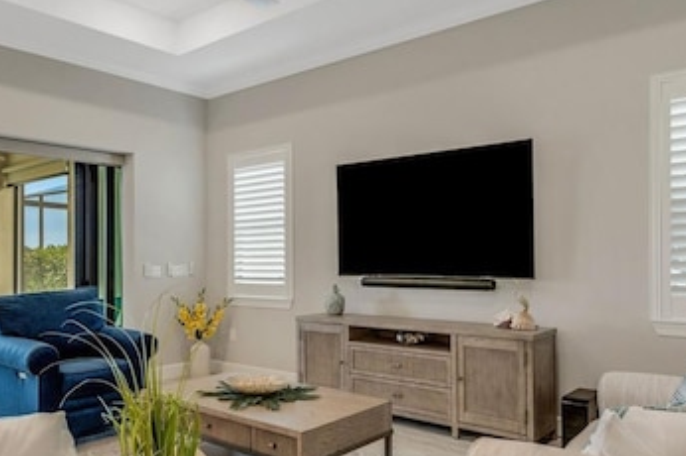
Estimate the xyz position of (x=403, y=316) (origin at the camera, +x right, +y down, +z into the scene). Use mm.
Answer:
(463, 700, 4812)

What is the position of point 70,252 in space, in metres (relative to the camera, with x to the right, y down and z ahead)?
(-2.57, 0.24, 5.58)

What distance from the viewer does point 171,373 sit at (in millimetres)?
5747

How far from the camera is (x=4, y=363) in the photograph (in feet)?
12.4

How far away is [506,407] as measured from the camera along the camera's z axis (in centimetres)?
383

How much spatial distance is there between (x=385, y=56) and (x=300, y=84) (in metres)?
0.91

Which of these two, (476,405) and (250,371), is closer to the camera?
(476,405)

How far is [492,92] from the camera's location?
14.6 ft

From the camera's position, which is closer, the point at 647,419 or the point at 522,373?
the point at 647,419

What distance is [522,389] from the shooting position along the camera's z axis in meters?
3.77

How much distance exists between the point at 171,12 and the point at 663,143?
379 centimetres

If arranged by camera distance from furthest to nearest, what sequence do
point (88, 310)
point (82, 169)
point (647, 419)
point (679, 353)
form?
point (82, 169), point (88, 310), point (679, 353), point (647, 419)

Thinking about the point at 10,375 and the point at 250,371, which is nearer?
the point at 10,375

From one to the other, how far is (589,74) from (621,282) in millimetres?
1331

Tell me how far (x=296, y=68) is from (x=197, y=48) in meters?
0.92

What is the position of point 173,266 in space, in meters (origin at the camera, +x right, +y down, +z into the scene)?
(-1.69, 0.39, 5.93)

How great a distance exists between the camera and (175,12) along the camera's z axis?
16.6 feet

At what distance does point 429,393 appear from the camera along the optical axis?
4156mm

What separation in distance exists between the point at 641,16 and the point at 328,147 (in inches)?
98.1

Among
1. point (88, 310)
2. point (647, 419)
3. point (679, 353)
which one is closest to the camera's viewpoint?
point (647, 419)

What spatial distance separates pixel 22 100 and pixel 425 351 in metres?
3.68

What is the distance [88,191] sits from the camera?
18.5 ft

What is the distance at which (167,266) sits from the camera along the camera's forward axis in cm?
589
